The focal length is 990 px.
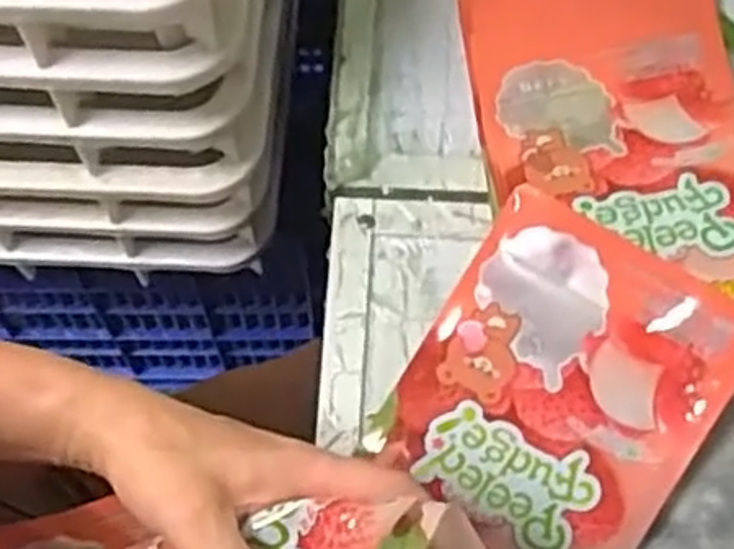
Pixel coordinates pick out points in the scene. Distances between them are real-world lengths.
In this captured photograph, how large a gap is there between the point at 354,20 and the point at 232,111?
108 mm

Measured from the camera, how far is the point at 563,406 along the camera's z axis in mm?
546

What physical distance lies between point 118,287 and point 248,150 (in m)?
0.40

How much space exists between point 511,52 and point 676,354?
23.6 centimetres

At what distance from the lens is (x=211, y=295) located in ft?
3.40

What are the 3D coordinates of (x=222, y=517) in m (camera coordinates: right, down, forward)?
(-0.055, 0.093, 0.369)

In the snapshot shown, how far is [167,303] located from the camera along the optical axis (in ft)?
3.42

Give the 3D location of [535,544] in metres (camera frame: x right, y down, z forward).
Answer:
(0.091, 0.147, 0.526)

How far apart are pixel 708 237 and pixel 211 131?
312 millimetres

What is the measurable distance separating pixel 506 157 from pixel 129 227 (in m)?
0.30

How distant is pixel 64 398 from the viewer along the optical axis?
1.319ft

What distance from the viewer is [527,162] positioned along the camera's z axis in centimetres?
60.8

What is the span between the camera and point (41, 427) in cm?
40.4

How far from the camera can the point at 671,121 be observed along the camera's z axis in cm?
62.8

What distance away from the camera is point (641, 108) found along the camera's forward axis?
0.63 meters

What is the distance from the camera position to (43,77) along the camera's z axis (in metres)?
0.59

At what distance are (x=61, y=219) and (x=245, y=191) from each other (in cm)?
14.5

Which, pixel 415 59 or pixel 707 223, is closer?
pixel 707 223

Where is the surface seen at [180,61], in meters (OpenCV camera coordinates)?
(-0.110, -0.123, 0.595)
